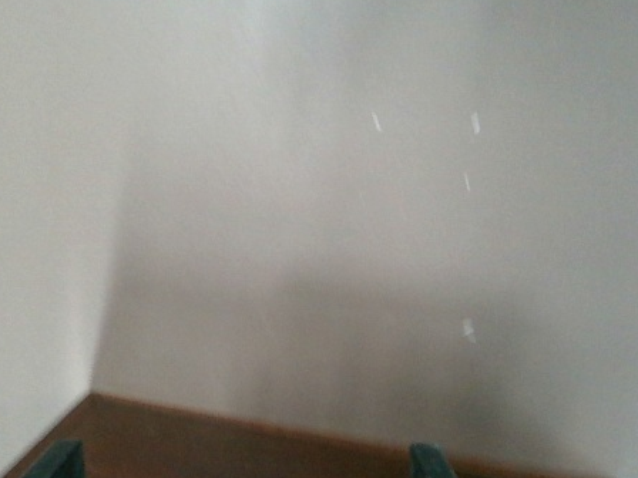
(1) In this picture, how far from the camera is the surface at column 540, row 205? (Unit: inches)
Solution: ~12.9 in
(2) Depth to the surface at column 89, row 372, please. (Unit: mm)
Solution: ~359 mm
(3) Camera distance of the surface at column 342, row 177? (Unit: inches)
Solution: ~13.0 in
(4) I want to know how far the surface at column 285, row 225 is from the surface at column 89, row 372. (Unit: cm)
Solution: ~16.8 cm
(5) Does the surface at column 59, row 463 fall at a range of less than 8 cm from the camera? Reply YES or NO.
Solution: NO
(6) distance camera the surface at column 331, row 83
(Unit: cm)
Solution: ~32.1 cm
